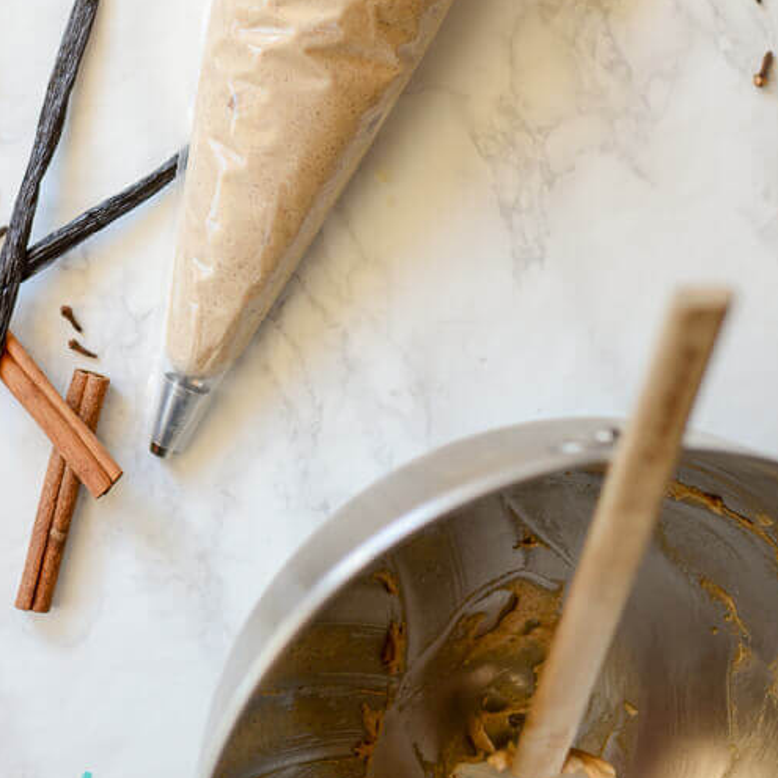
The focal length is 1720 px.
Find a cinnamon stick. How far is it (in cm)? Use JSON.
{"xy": [57, 503], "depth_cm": 60.6}
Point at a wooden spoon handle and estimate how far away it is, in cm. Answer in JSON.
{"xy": [621, 533], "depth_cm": 44.1}
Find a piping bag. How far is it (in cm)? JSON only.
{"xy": [315, 24], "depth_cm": 55.1}
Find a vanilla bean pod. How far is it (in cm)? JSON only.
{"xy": [33, 181], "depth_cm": 60.4}
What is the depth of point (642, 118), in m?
0.607
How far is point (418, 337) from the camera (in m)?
0.609
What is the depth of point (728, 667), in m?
0.568
